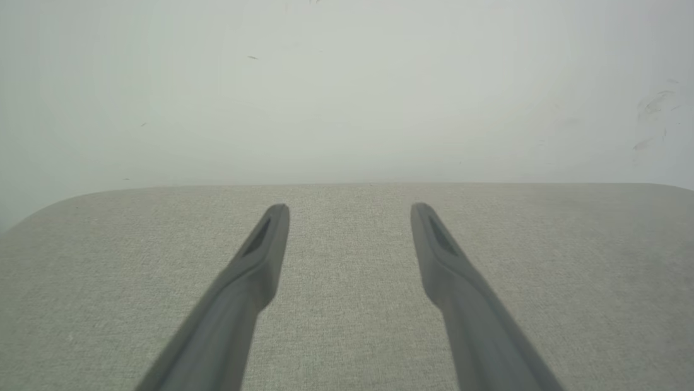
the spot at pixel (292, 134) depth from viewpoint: 61 centimetres
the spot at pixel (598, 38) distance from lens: 55 centimetres
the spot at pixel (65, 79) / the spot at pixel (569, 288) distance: 80 centimetres
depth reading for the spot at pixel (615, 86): 60 centimetres
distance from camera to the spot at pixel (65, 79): 54 centimetres
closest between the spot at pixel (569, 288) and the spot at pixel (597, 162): The spot at pixel (569, 288)
